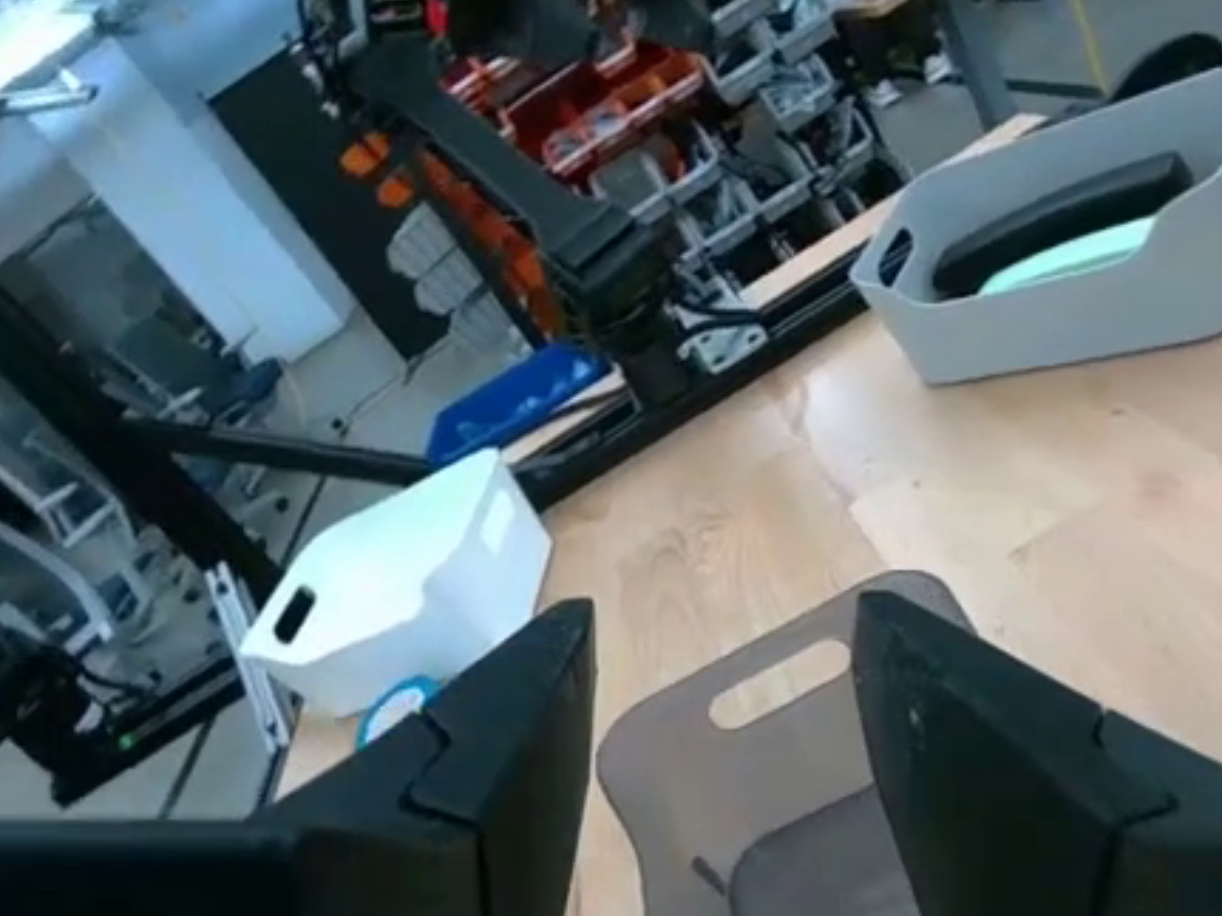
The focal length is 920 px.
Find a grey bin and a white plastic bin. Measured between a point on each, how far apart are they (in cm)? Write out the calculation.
Grey bin: pixel (1175, 296), depth ~ 43.6 cm
White plastic bin: pixel (469, 537), depth ~ 57.3 cm
Gap in the image plane ~ 38.1 cm
Depth gap = 57.3 - 43.6 = 13.7 cm
Total distance = sqrt(gap in the image plane**2 + depth gap**2) = sqrt(38.1**2 + 13.7**2) = 40.5 cm
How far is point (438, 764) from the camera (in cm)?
6.5
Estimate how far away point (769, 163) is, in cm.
227.7
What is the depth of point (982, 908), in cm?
7.5
